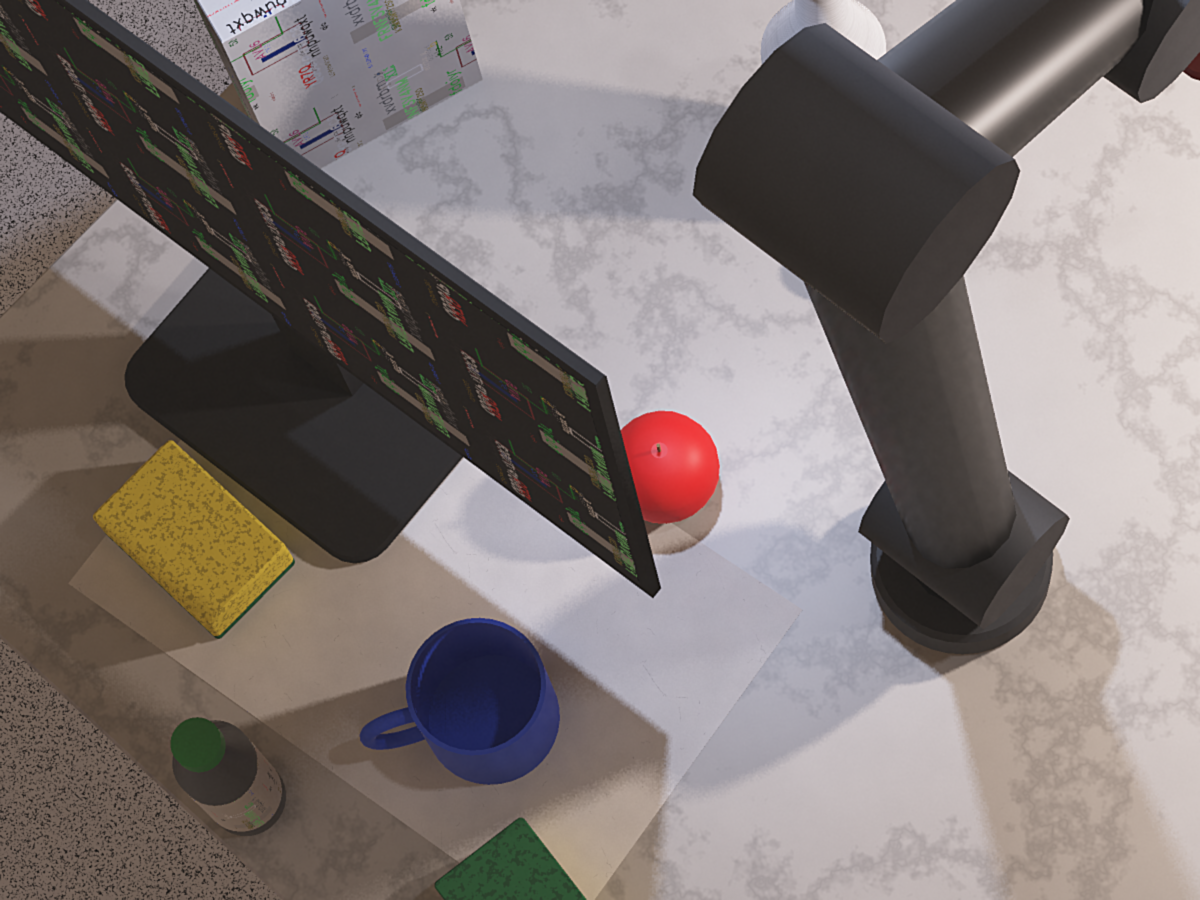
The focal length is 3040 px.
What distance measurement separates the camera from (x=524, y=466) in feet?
5.680

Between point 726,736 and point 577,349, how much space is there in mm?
278

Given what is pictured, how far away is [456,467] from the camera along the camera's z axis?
6.470 feet

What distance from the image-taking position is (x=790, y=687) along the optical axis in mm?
1905

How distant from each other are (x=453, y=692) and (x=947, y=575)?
0.331m

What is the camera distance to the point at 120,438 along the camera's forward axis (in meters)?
2.000

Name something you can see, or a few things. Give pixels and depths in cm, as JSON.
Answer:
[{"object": "monitor", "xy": [324, 311], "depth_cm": 175.5}, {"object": "mug", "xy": [475, 703], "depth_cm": 191.6}]

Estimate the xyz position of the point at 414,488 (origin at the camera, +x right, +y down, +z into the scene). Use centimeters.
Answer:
(-12.0, 2.5, 196.0)

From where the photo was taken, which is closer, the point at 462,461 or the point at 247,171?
the point at 247,171

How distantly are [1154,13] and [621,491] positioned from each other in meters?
0.405

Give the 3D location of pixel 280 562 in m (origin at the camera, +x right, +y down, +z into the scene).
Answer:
(-0.204, 0.072, 1.938)

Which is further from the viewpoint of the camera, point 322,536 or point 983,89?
point 322,536

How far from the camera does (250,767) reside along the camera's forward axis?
5.936 feet

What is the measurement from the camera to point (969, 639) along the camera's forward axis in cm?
187.1

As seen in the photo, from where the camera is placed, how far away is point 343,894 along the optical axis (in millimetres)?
1889

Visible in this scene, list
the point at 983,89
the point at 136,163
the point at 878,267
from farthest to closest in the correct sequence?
the point at 136,163
the point at 983,89
the point at 878,267

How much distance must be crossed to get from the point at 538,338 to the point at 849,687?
516 mm

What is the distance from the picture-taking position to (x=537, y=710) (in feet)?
6.006
